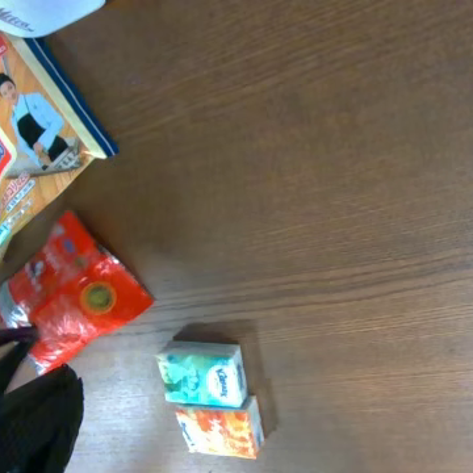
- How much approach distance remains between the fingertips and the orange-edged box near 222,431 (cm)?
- 20.4 cm
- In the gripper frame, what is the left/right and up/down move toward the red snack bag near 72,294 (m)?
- Left by 0.193 m, down by 0.138 m
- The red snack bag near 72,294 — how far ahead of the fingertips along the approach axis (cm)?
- 25.5 cm
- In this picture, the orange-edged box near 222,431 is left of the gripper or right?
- Left
